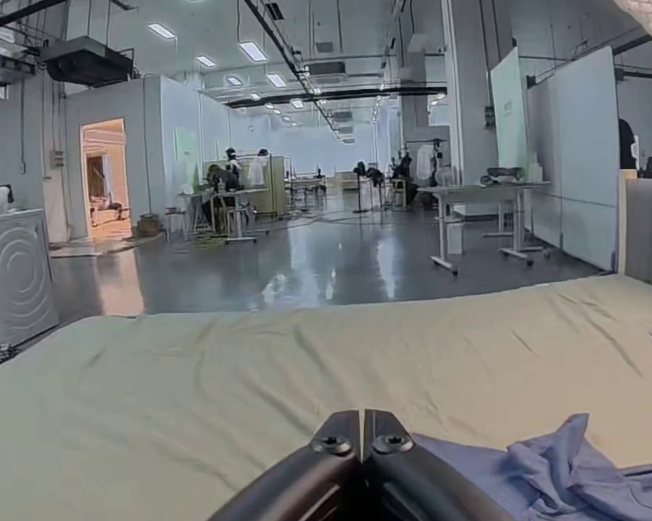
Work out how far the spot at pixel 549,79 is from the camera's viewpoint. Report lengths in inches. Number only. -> 133.6
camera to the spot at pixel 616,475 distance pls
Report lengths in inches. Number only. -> 16.2
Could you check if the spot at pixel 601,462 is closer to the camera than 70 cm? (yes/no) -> yes
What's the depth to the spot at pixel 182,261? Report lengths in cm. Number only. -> 489.4
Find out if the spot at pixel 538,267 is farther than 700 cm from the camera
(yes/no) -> no
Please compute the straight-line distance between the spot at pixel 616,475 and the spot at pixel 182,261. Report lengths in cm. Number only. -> 497.6
